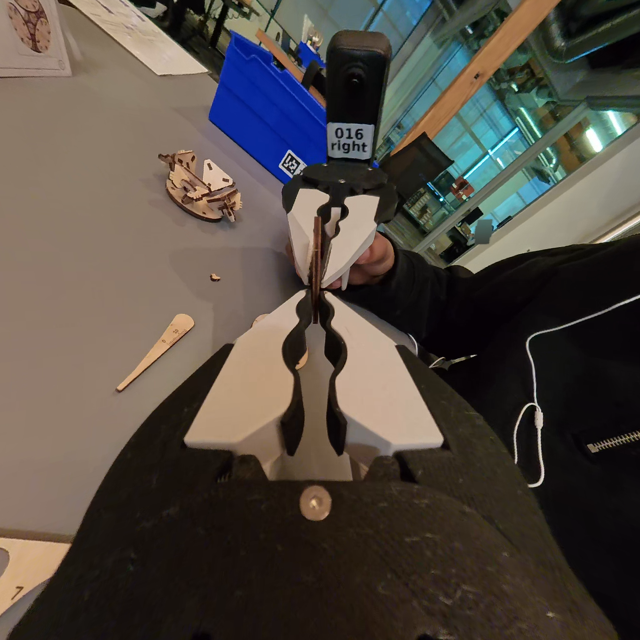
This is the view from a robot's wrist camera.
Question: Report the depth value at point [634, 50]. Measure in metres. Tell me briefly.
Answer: Estimated at 2.519 m.

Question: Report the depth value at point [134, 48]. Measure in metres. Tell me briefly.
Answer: Estimated at 0.362 m.

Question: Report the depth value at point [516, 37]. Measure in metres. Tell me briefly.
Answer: Estimated at 1.974 m.

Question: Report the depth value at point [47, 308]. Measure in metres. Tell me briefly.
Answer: Estimated at 0.128 m.

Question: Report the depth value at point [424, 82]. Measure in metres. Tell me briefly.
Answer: Estimated at 4.588 m.

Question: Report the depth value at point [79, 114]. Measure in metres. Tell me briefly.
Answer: Estimated at 0.221 m.

